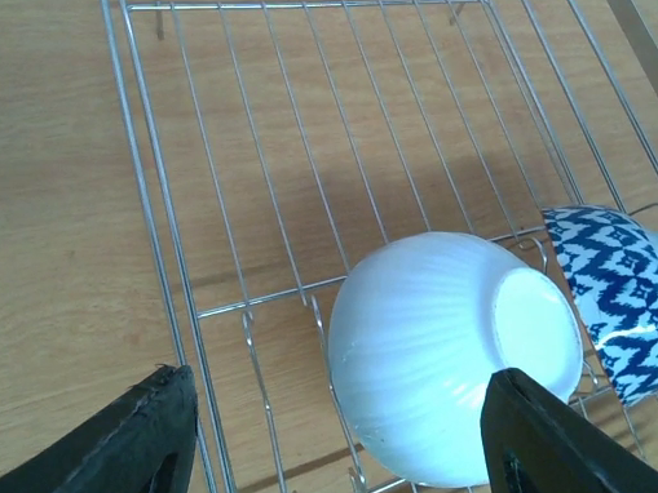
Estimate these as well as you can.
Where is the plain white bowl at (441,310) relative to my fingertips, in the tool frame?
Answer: right by 1.6 inches, then down by 1.9 inches, then forward by 3.7 inches
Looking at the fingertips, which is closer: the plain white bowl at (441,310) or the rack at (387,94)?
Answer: plain white bowl
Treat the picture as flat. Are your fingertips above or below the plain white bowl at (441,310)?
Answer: below
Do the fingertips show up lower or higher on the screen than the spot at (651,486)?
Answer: higher
